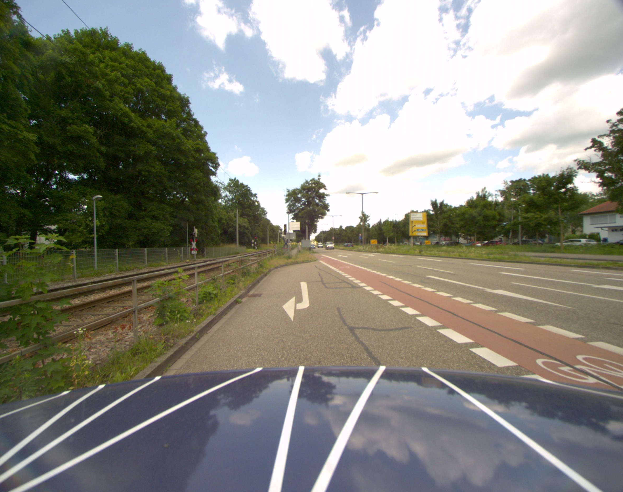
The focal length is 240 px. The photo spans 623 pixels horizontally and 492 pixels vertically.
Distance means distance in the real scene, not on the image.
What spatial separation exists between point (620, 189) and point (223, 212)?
59.1m

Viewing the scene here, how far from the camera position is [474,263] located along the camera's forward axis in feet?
51.7

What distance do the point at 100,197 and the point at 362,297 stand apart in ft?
66.1

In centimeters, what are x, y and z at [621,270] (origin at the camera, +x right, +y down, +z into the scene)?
(1243, 98, 1011)

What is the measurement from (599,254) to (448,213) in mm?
24539

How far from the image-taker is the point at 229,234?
57008mm

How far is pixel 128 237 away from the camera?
722 inches

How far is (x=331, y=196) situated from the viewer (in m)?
40.3

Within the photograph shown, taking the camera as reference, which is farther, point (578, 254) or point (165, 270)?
point (578, 254)

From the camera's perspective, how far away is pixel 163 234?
1962cm

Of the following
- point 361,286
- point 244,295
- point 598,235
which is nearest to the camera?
point 244,295

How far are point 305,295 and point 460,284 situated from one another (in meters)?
5.61

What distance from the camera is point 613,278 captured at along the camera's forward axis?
9.05m

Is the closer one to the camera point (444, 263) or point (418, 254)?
point (444, 263)

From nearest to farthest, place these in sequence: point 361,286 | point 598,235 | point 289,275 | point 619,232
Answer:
point 361,286, point 289,275, point 619,232, point 598,235

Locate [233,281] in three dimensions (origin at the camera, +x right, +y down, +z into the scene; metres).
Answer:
(-2.78, 1.26, 8.38)

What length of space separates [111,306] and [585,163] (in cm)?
4239

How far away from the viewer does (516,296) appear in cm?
693

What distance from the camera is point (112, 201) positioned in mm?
16999

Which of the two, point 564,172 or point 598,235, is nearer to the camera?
point 564,172

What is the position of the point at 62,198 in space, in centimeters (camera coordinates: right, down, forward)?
(-1539, -297, 1421)

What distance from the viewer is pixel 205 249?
3058 cm

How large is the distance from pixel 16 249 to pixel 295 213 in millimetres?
31909
